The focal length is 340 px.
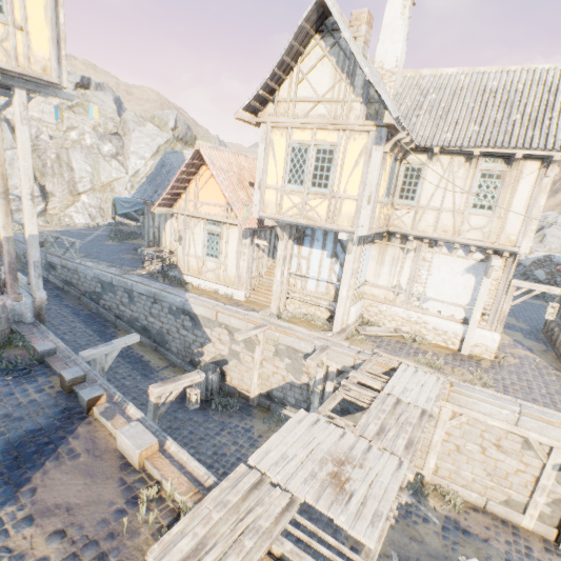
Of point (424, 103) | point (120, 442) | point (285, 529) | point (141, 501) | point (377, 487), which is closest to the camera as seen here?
point (141, 501)

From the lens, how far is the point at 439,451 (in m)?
10.2

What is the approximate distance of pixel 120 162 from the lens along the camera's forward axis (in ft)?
130

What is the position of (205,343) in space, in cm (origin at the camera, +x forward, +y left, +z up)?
(1421, 315, -269)

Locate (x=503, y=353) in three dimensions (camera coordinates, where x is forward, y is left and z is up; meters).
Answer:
(12.93, -8.71, -2.84)

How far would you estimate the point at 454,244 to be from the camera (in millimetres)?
12376

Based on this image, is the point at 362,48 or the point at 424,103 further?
the point at 424,103

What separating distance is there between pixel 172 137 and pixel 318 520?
43.4 meters

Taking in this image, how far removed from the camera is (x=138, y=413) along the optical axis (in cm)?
716

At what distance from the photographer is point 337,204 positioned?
1048 cm

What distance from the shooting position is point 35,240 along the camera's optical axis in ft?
33.7

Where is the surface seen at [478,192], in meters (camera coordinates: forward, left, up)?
(11.25, -6.62, 2.94)

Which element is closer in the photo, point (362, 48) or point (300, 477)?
point (300, 477)

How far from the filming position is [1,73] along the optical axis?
28.5ft

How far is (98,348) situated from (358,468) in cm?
750

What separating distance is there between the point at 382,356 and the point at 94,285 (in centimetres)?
1448

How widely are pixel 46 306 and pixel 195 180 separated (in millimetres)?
9658

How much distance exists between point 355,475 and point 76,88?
54.5 metres

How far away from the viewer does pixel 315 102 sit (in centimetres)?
1026

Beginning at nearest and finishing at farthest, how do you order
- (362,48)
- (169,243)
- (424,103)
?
(362,48) < (424,103) < (169,243)

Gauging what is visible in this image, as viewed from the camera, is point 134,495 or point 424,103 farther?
point 424,103

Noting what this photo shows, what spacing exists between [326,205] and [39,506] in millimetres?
9528

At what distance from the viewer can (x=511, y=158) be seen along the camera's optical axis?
1065cm
